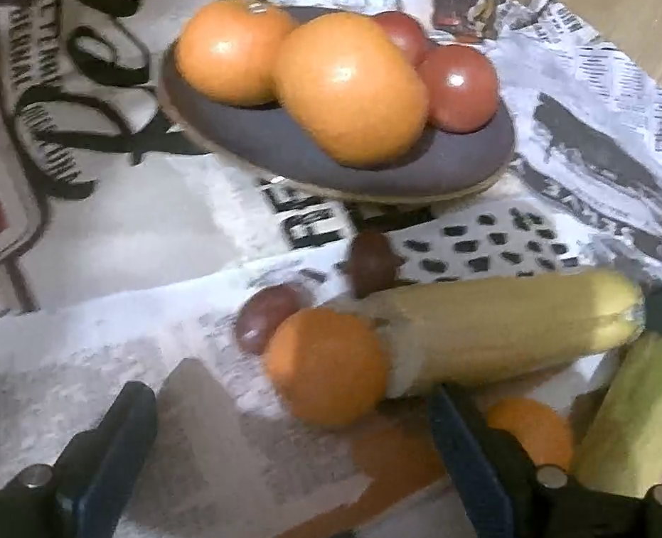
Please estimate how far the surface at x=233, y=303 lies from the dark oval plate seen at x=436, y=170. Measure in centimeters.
11.5 cm
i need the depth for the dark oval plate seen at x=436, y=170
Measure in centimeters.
20.1 cm
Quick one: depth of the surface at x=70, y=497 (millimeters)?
61 mm
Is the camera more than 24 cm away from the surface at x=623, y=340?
no
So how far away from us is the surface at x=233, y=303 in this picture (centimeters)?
15.0 cm
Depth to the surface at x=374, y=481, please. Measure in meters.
0.119 m
